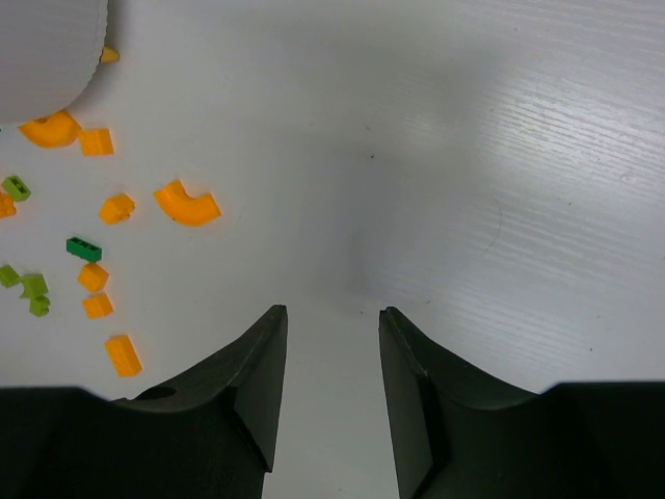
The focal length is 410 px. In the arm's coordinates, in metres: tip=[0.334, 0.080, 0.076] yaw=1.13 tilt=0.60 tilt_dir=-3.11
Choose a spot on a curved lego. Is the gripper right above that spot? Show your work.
Curved lego: pixel (188, 210)
Going straight down, the gripper lands at: (381, 241)
Gap right in the image ≈ -0.119 m
Gap up in the image ≈ 0.013 m
Image right, in the arm's axes = (cos(yaw), sin(yaw)) = (cos(1.13), sin(1.13)) = (0.427, 0.904)
Image up, in the arm's axes = (-sin(yaw), cos(yaw)) = (-0.904, 0.427)
Move = gap right · image right + gap up · image up = -0.119 · (0.427, 0.904) + 0.013 · (-0.904, 0.427) = (-0.063, -0.102) m
New position = tip + move = (0.334, 0.080) + (-0.063, -0.102) = (0.271, -0.022) m
Distance to move = √((-0.063)² + (-0.102)²) = 0.120 m
Lined up (within 0.02 m)? 0.120 ≥ 0.02, so no
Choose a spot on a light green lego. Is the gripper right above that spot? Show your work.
Light green lego: pixel (10, 278)
Going straight down, the gripper lands at: (381, 241)
Gap right in the image ≈ -0.294 m
Gap up in the image ≈ -0.054 m
Image right, in the arm's axes = (cos(yaw), sin(yaw)) = (cos(1.13), sin(1.13)) = (0.427, 0.904)
Image up, in the arm's axes = (-sin(yaw), cos(yaw)) = (-0.904, 0.427)
Move = gap right · image right + gap up · image up = -0.294 · (0.427, 0.904) + (-0.054) · (-0.904, 0.427) = (-0.077, -0.289) m
New position = tip + move = (0.334, 0.080) + (-0.077, -0.289) = (0.257, -0.209) m
Distance to move = √((-0.077)² + (-0.289)²) = 0.299 m
Lined up (within 0.02 m)? 0.299 ≥ 0.02, so no
